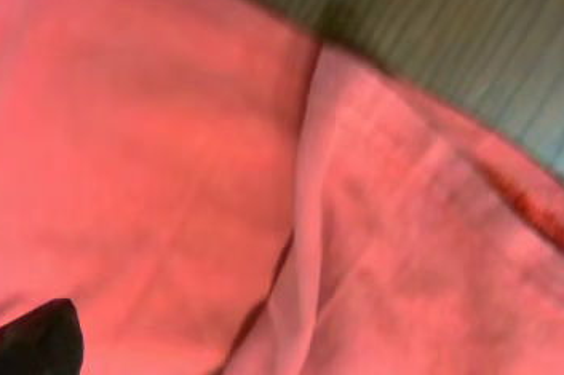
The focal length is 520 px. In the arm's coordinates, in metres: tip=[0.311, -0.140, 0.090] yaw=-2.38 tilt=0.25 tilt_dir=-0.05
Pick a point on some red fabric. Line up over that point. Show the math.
Red fabric: at (99, 134)
Where the gripper would land: (378, 179)
Gap right in the picture ≈ -0.113 m
Gap up in the picture ≈ 0.011 m
Picture right, in the arm's axes = (cos(yaw), sin(yaw)) = (cos(-2.38), sin(-2.38)) = (-0.724, -0.690)
Picture up, in the arm's axes = (-sin(yaw), cos(yaw)) = (0.690, -0.724)
Move = gap right · picture right + gap up · picture up = -0.113 · (-0.724, -0.690) + 0.011 · (0.690, -0.724) = (0.089, 0.070) m
New position = tip + move = (0.311, -0.140) + (0.089, 0.070) = (0.400, -0.070) m
Length of the move = √(0.089² + 0.070²) = 0.113 m
Lined up before the move (within 0.02 m)? 0.113 ≥ 0.02, so no
